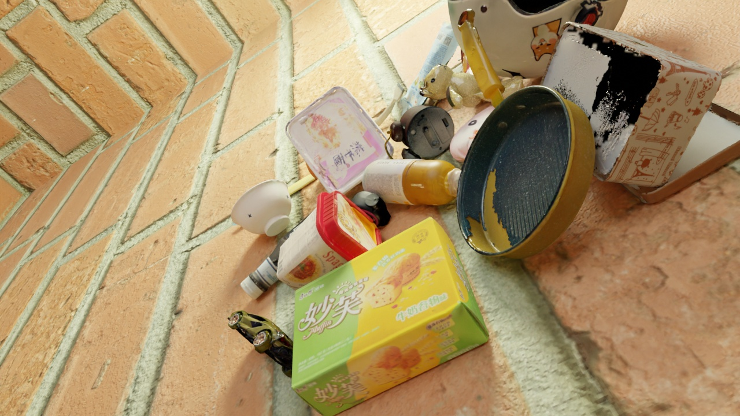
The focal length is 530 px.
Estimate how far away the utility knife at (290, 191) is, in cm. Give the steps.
Edges: (231, 217), (313, 176)
Actual size across the line of sight ≈ 18.5 cm
Size in pixels = √((313 − 231)² + (217 − 176)²) = 92 px
Depth = focal length × actual size / size in pixels = 530 × 18.5 / 92 = 106.6 cm
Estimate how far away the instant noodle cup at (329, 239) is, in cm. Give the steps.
Edges: (277, 277), (376, 222)
Actual size across the line of sight ≈ 15.9 cm
Size in pixels = √((376 − 277)² + (277 − 222)²) = 113 px
Depth = focal length × actual size / size in pixels = 530 × 15.9 / 113 = 74.6 cm
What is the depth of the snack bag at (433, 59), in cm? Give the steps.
Edges: (451, 27), (403, 114)
Actual size across the line of sight ≈ 18.7 cm
Size in pixels = √((451 − 403)² + (114 − 27)²) = 99 px
Depth = focal length × actual size / size in pixels = 530 × 18.7 / 99 = 100.1 cm
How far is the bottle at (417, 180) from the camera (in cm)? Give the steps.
Edges: (362, 180), (458, 183)
Actual size across the line of sight ≈ 14.0 cm
Size in pixels = √((458 − 362)² + (183 − 180)²) = 96 px
Depth = focal length × actual size / size in pixels = 530 × 14.0 / 96 = 77.3 cm
